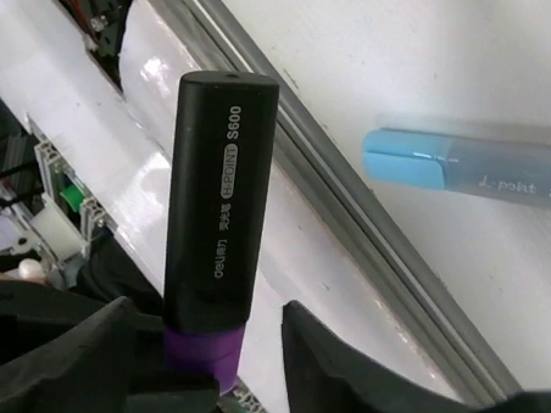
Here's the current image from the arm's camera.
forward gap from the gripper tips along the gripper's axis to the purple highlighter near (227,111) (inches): 1.2
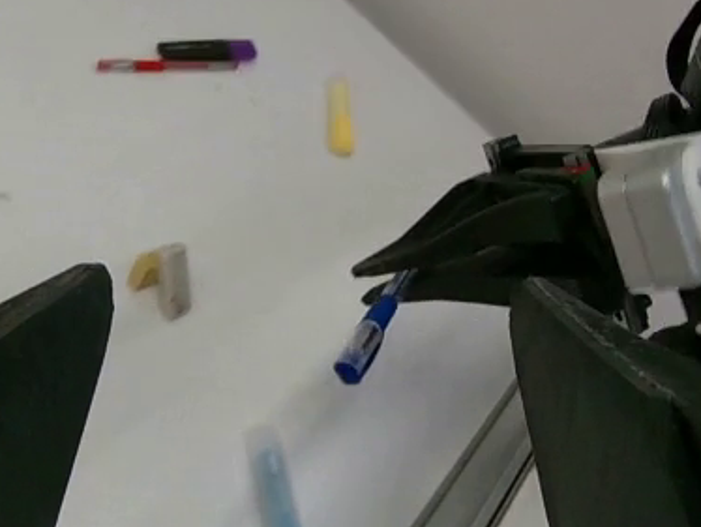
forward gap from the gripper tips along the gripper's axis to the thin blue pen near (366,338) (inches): 2.2
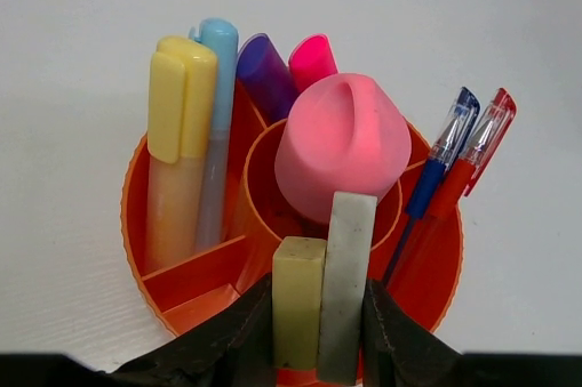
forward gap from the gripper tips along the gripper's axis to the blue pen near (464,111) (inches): 3.9
